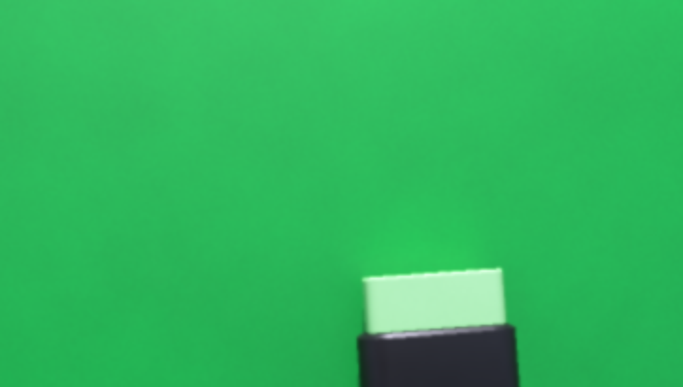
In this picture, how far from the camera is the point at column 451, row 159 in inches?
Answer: ~7.5 inches
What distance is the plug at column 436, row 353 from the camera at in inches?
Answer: ~6.9 inches
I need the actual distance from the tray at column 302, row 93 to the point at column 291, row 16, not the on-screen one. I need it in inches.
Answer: ~0.6 inches
